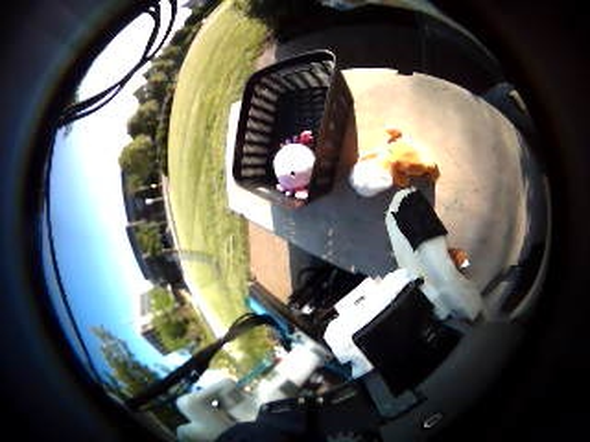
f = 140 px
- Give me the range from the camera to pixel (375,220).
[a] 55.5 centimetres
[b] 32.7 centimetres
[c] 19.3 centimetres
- b
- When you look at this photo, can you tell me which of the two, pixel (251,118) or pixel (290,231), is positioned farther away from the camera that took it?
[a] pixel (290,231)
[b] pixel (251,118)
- a
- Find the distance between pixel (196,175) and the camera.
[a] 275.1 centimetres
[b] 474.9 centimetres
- a
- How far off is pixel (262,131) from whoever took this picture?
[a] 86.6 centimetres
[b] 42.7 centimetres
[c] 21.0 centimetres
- b
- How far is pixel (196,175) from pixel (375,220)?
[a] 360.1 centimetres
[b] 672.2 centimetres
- a
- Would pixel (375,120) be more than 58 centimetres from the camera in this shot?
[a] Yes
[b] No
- b
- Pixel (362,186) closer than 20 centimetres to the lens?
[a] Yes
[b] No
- b
